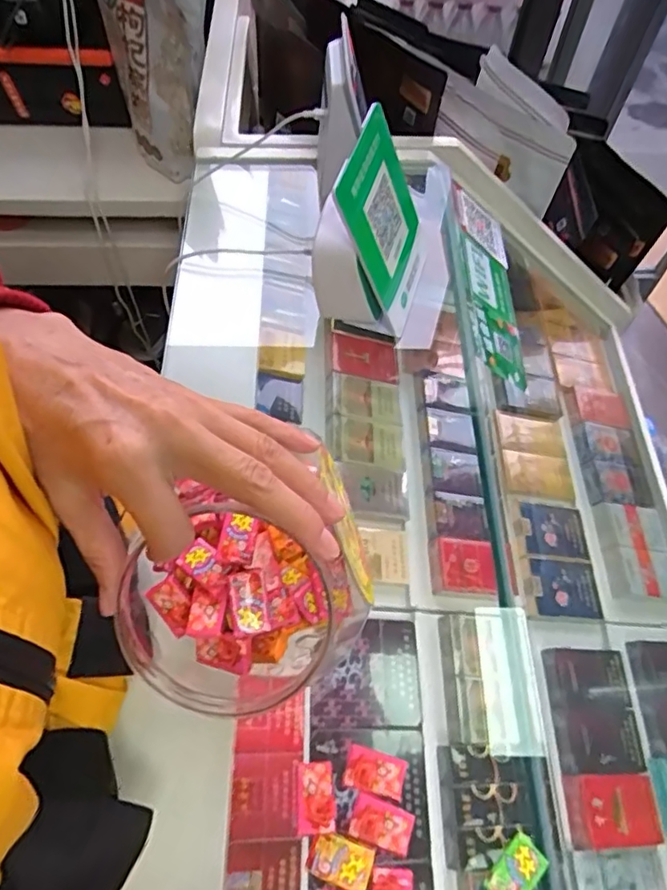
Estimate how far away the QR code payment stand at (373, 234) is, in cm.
50.0
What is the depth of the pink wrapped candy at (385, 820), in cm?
35.1
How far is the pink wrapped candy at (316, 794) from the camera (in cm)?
35.0
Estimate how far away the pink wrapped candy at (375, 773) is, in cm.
36.2
